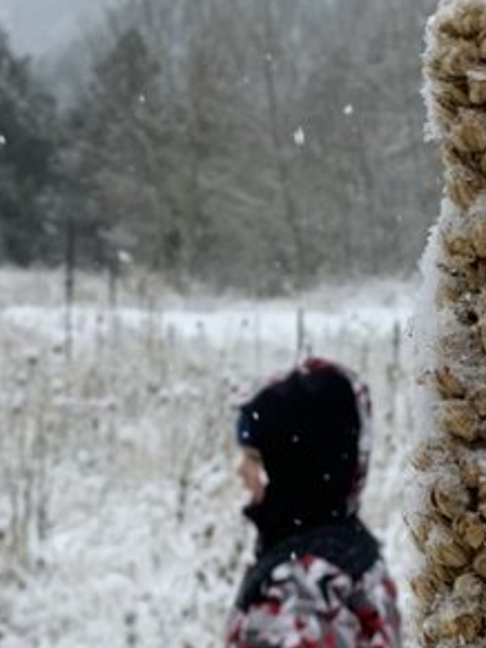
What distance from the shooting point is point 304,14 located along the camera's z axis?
33.6 m

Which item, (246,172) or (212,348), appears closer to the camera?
(212,348)

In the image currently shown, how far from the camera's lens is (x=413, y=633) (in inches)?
23.0

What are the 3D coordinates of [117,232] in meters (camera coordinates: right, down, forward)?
(-3.61, -2.62, 37.90)

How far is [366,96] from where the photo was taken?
30.6 m

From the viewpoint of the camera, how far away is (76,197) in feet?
137

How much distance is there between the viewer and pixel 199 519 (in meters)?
6.32

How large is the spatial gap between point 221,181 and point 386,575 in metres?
28.4

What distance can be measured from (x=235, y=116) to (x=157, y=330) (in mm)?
20769

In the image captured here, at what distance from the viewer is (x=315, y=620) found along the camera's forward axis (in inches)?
113

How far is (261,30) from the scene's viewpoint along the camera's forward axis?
29820mm

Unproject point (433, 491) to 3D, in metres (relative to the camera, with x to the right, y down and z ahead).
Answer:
(0.08, 0.07, 0.56)

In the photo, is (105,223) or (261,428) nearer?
(261,428)

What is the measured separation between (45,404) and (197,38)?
2687 centimetres

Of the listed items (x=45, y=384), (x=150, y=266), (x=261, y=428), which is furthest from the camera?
(x=150, y=266)

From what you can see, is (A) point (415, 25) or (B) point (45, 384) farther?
(A) point (415, 25)

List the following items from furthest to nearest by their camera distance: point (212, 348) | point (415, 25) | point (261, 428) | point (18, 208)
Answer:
1. point (18, 208)
2. point (415, 25)
3. point (212, 348)
4. point (261, 428)

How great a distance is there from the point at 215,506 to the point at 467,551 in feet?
19.9

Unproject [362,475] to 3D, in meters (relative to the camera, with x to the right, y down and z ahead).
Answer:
(0.28, 0.36, 3.11)

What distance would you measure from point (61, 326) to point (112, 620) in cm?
793

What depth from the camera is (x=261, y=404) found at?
3.05 m

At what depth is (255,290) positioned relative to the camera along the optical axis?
26858 millimetres

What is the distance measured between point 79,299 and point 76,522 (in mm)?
16630
